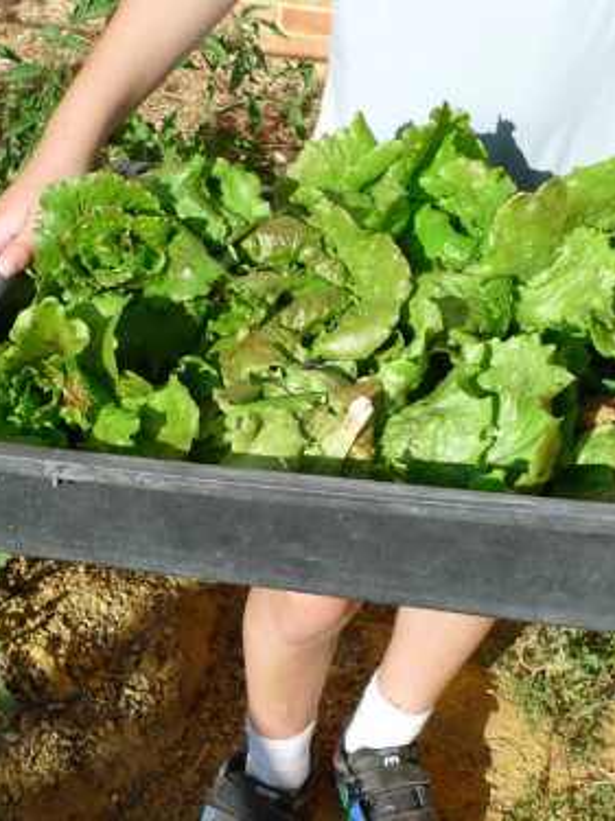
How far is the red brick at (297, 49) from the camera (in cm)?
549.2
